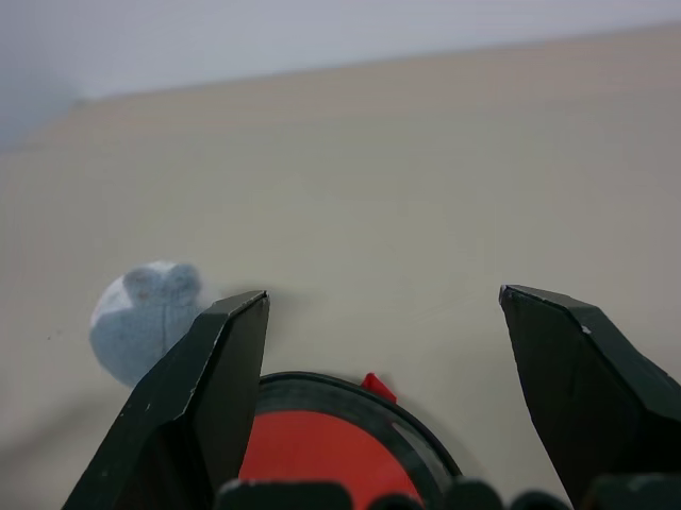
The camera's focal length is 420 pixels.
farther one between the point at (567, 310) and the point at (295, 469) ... The point at (295, 469)
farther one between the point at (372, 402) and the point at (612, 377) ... The point at (372, 402)
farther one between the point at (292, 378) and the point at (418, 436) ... The point at (292, 378)
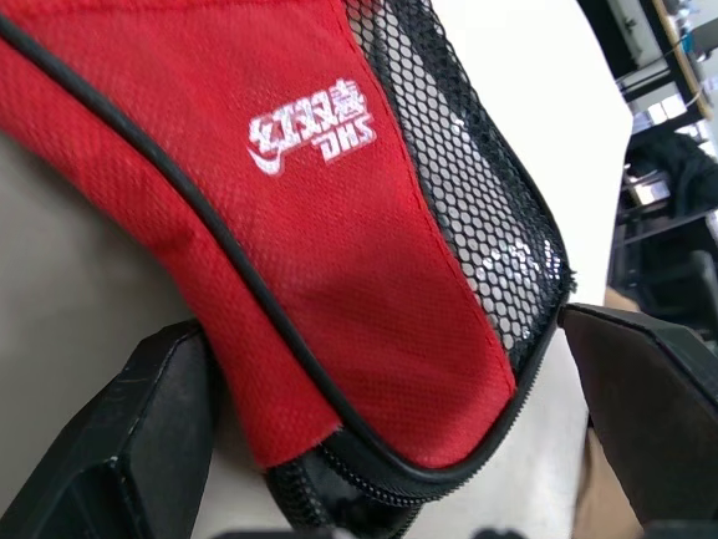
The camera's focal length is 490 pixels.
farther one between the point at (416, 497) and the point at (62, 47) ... The point at (416, 497)
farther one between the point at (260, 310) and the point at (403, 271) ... The point at (403, 271)
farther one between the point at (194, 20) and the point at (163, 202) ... The point at (194, 20)
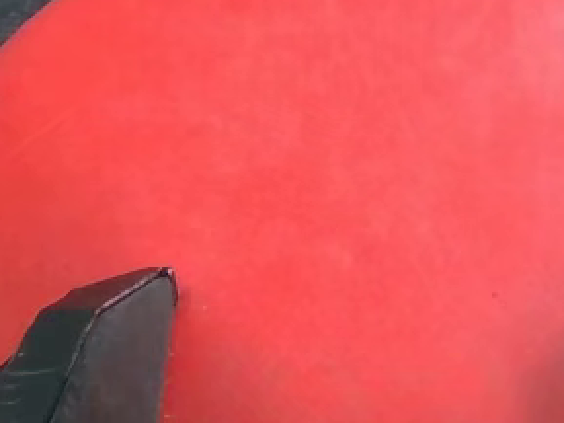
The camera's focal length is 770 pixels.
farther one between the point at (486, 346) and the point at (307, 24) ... The point at (307, 24)
